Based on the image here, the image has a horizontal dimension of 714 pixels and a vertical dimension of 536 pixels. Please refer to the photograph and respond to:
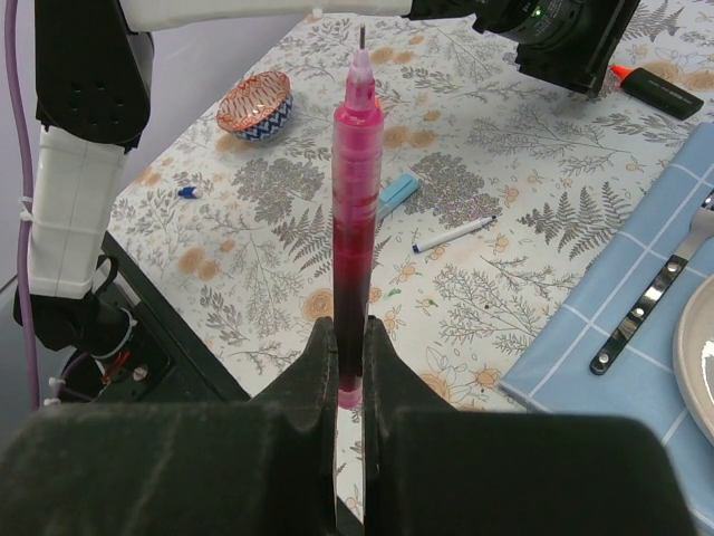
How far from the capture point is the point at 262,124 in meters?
0.581

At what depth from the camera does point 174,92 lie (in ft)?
2.431

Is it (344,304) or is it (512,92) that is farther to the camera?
(512,92)

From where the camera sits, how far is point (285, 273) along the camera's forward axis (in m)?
0.498

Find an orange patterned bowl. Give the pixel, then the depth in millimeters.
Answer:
[254, 106], 655 millimeters

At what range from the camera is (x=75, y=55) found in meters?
0.259

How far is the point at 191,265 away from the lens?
22.25 inches

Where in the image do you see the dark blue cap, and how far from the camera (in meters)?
(189, 192), 0.628 meters

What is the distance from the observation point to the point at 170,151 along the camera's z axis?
73.0 centimetres

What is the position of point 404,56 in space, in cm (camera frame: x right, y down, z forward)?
(6.8, -31.1, 62.7)

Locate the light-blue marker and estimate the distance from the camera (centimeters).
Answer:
[396, 192], 47.8 centimeters

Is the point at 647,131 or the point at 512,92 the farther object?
the point at 512,92

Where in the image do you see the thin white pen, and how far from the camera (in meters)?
[452,235], 0.437 meters

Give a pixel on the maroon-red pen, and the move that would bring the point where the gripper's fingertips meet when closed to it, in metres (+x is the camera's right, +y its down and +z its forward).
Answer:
(355, 201), offset (0.001, -0.034, -0.058)

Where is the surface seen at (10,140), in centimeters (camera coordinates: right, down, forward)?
(-49.8, -19.1, 62.2)

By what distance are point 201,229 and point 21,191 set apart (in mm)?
316

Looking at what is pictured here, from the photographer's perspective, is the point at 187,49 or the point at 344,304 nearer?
the point at 344,304

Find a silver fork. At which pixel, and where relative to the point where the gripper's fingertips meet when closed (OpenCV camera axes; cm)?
(647,307), offset (22.3, 0.7, 18.3)

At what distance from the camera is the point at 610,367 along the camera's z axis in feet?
1.075

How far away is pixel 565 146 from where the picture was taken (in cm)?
44.9

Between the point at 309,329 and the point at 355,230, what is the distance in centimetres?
36.1

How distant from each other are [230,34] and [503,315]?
0.683m

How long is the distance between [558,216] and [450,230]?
10.1 cm
